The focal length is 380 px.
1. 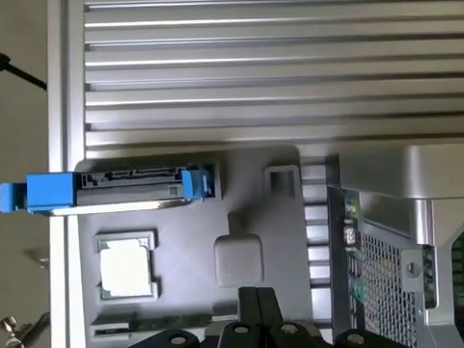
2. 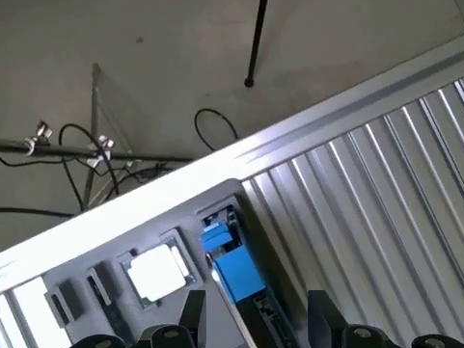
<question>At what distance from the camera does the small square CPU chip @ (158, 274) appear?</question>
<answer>34.4 cm.</answer>
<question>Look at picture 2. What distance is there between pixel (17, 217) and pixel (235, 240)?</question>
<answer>120.8 cm.</answer>
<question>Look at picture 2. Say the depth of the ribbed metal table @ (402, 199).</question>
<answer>36.6 cm.</answer>
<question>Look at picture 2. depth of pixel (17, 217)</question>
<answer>120.7 cm.</answer>
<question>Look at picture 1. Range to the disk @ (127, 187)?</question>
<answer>21.6 cm.</answer>
